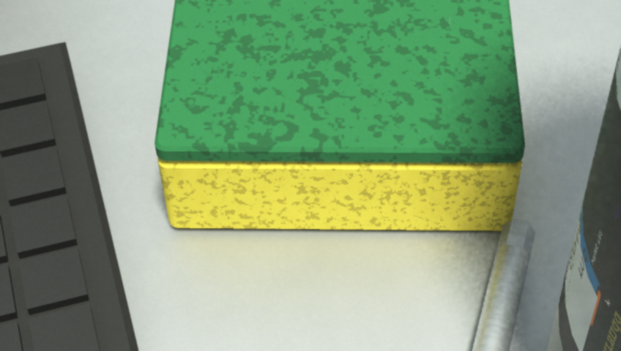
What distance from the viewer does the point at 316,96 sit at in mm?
339

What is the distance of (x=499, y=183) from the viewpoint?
1.099 feet

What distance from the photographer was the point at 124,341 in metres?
0.317

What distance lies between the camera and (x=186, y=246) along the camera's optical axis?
353 mm

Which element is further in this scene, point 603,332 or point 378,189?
point 378,189

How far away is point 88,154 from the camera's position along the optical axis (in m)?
0.359

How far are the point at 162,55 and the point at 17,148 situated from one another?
0.219ft

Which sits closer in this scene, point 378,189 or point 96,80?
point 378,189

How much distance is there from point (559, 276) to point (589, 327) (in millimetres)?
85

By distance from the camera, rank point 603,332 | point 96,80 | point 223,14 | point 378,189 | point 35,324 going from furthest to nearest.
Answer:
point 96,80 > point 223,14 > point 378,189 > point 35,324 > point 603,332

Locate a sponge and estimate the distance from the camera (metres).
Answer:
[340,115], 0.334 metres

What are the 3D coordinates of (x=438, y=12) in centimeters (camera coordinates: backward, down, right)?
(-35.9, -4.8, 3.7)

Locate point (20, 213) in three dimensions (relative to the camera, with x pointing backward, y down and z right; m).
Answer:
(-0.341, 0.010, -0.081)

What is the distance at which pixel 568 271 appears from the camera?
0.906 feet

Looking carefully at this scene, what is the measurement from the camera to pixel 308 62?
1.138ft

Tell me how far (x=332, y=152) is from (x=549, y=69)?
0.335 feet

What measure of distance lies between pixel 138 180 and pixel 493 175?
10.8cm

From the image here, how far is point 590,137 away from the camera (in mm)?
376
